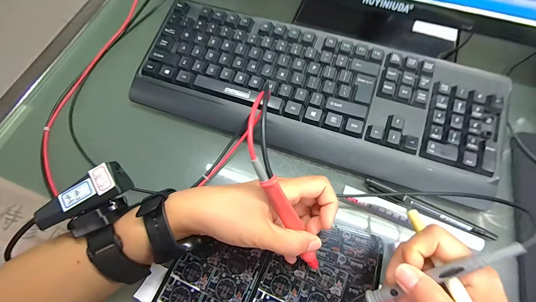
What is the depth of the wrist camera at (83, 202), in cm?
23.2
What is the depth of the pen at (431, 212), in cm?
29.9
